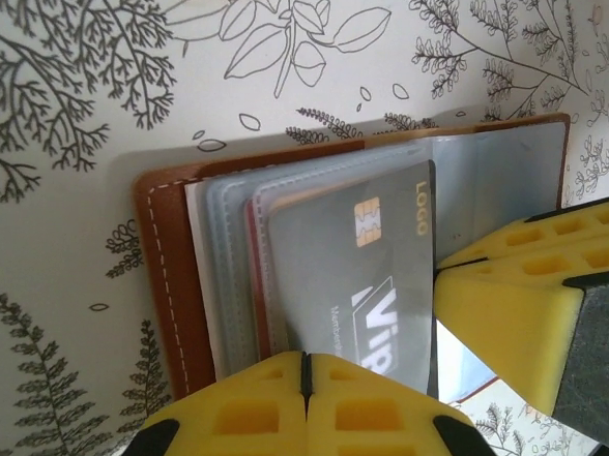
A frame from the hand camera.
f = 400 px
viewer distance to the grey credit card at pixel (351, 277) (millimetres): 100
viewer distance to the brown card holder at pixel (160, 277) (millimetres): 81
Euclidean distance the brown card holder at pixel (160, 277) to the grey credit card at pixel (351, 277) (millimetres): 45
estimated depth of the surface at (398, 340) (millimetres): 116
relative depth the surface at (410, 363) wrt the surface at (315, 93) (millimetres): 25
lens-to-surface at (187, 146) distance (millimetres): 82
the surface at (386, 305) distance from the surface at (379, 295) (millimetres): 5
